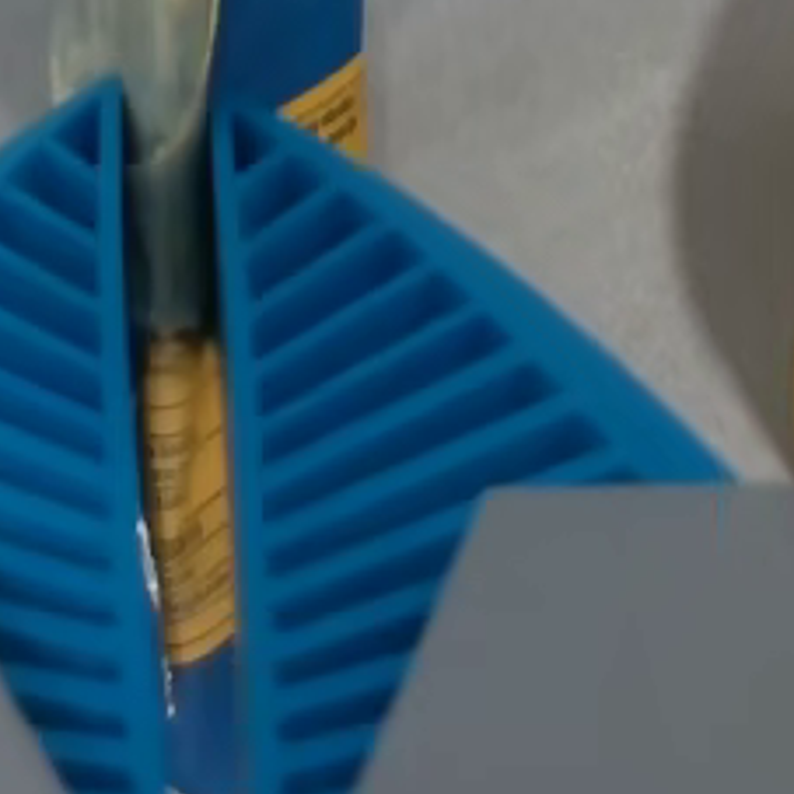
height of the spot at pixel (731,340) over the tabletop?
roughly 0.0 cm
